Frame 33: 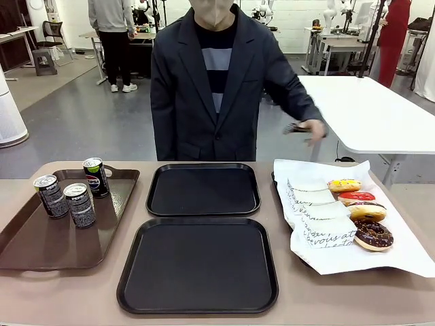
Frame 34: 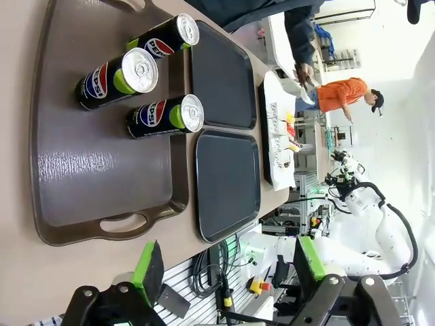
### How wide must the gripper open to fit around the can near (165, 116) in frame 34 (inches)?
1.8 inches

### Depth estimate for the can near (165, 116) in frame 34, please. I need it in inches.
12.4 inches

